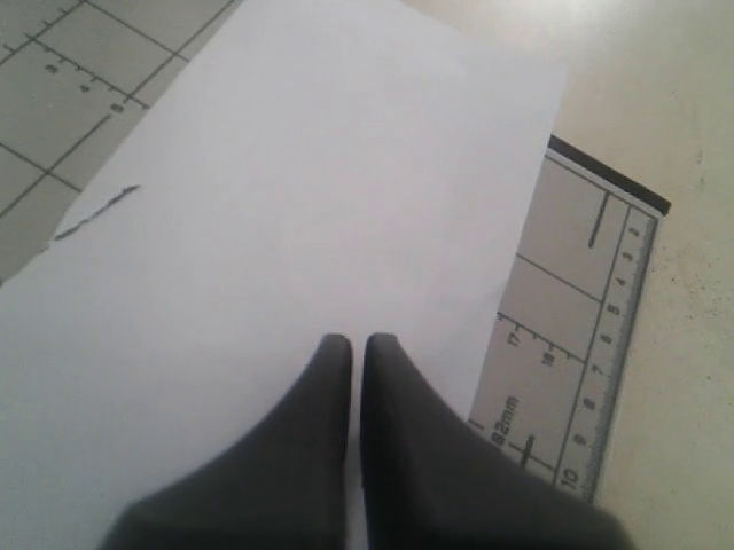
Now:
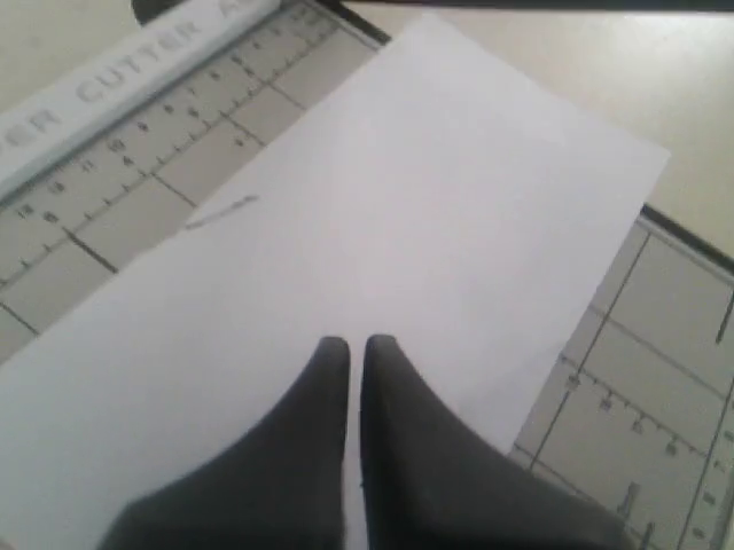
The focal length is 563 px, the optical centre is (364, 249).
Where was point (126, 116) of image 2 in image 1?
out of view
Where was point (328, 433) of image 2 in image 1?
on the gripper
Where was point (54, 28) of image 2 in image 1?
out of view
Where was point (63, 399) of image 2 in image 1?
out of view
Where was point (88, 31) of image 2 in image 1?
out of view
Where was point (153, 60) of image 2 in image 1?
out of view
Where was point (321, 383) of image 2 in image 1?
on the gripper
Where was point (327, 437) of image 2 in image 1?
on the gripper
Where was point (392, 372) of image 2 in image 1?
on the gripper
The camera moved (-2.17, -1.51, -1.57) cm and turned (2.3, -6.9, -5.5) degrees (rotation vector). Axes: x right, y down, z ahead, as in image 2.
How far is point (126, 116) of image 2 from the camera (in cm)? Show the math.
Match in image 1: out of view, so can't triangulate
Depth by eye ≈ 17.1 cm
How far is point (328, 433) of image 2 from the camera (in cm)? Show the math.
Match in image 1: it moves with the camera, so can't triangulate
Depth by eye ≈ 7.7 cm
